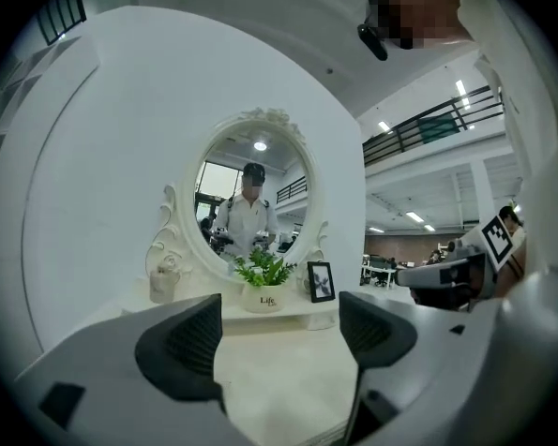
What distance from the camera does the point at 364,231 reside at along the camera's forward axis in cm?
82.4

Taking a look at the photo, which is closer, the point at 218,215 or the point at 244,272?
the point at 244,272

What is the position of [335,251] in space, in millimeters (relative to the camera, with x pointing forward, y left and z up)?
(656, -275, -141)

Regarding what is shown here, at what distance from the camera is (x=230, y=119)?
0.465m

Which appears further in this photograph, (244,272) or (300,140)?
(300,140)

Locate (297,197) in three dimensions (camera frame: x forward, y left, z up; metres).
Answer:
(0.620, -0.083, 0.115)

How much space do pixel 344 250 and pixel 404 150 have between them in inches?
127.41

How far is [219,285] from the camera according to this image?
42.6 centimetres

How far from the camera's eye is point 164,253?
1.187 ft

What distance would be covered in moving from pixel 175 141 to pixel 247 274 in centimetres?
50.9

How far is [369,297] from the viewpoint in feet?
0.225

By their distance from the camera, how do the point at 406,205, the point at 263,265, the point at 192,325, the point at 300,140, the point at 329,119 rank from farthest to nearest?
the point at 406,205, the point at 329,119, the point at 300,140, the point at 263,265, the point at 192,325

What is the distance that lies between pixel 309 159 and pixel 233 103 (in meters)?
0.418

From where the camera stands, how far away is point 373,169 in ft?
8.836

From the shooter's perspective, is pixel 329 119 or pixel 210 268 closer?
pixel 210 268

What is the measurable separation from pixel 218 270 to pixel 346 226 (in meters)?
0.647

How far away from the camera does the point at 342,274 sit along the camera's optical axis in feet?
2.232

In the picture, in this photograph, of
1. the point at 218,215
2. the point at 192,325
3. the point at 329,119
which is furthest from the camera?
the point at 329,119

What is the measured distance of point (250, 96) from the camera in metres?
0.522

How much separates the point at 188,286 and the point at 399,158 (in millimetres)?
3473

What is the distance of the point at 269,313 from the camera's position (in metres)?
0.367

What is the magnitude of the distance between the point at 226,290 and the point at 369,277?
21.715ft

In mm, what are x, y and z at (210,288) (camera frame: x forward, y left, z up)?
(412, 223, -211)
